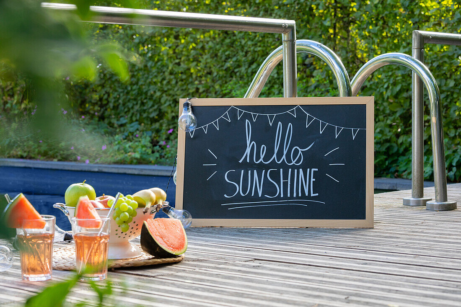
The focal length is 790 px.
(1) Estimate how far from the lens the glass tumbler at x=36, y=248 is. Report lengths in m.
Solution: ~1.78m.
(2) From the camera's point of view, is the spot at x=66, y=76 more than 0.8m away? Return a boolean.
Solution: True
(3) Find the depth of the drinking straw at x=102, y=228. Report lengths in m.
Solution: ~1.82m.
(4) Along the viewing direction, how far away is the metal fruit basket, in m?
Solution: ~2.02m.
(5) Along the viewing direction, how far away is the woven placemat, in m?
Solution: ~2.01m.
